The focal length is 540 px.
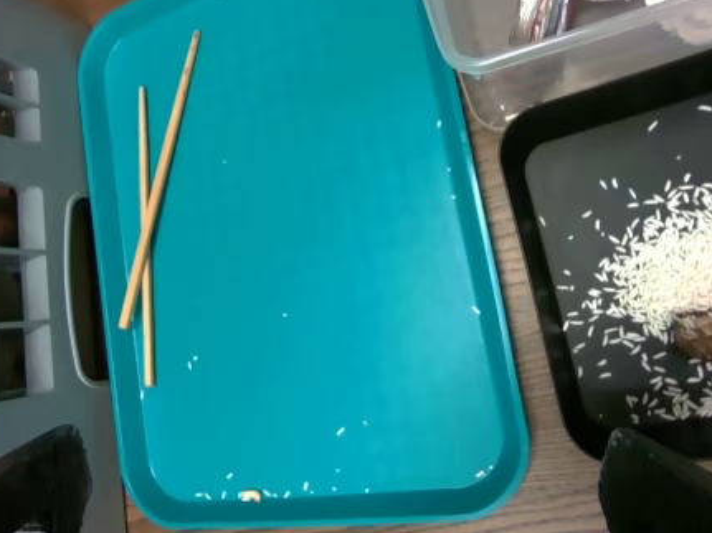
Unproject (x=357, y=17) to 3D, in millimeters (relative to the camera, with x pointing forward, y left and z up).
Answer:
(363, -1, 170)

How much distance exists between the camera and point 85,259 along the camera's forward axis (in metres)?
0.423

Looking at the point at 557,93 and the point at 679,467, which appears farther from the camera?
the point at 557,93

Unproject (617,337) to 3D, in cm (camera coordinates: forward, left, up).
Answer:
(29.6, -14.3, -3.9)

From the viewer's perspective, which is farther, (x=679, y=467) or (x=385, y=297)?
(x=385, y=297)

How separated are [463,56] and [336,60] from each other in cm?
15.7

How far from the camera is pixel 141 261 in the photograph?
41.5cm

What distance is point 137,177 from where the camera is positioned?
1.406 ft

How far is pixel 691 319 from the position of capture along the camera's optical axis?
0.279 meters

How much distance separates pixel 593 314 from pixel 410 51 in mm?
199

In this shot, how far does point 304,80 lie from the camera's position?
0.376 metres

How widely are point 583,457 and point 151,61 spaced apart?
422 millimetres

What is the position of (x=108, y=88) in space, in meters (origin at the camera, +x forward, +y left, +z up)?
(0.447, 0.211, 0.152)

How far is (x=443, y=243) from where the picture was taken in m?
0.335

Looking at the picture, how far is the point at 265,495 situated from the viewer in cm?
37.2

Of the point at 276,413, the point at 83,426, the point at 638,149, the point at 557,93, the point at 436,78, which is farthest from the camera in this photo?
the point at 83,426

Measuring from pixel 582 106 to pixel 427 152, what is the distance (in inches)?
3.72

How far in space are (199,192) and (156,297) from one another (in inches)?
3.54

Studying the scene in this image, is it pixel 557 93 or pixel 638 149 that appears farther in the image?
pixel 638 149

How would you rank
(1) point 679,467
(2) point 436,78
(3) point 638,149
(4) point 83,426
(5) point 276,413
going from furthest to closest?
(4) point 83,426
(5) point 276,413
(2) point 436,78
(3) point 638,149
(1) point 679,467

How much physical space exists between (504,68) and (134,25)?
0.341 metres

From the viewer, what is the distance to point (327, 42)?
1.217 feet

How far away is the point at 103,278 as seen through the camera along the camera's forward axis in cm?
42.0
